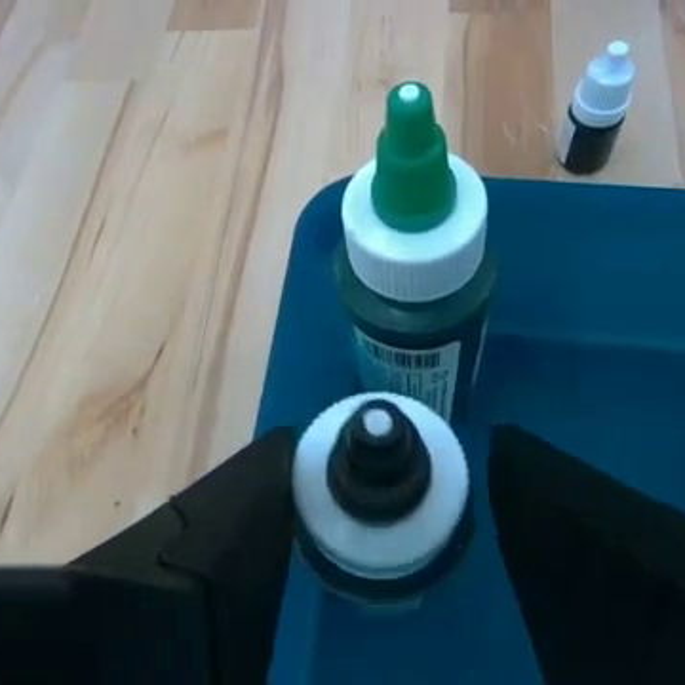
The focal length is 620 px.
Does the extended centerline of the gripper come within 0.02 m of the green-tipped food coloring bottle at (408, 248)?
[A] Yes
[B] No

B

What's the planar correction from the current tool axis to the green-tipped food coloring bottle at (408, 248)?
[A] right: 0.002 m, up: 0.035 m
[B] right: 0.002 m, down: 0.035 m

A

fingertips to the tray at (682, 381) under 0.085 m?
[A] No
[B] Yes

A

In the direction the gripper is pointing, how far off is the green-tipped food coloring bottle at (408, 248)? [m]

0.012 m

